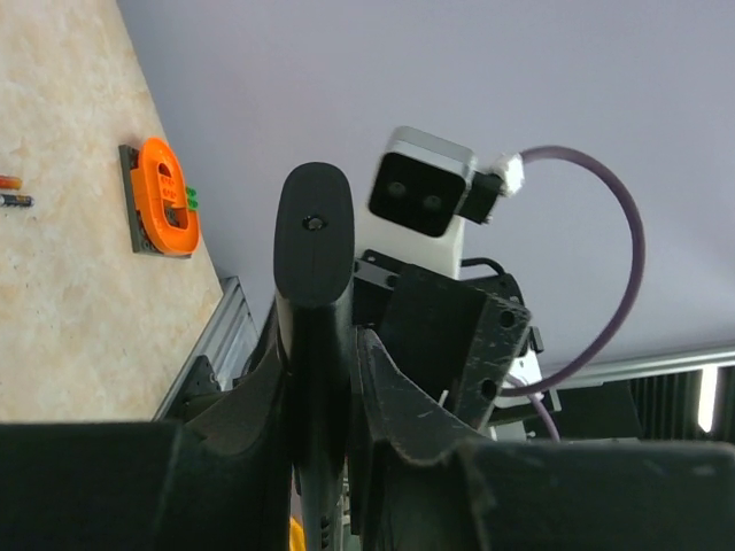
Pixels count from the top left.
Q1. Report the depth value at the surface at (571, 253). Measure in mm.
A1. About 820 millimetres.

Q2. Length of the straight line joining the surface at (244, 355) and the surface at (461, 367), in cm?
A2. About 65.4 centimetres.

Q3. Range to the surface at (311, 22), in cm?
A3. About 67.0 centimetres.

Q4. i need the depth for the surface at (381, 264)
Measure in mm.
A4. About 253 millimetres.

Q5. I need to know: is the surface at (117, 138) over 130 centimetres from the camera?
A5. No.

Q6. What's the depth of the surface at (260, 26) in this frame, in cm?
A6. About 67.2 centimetres.

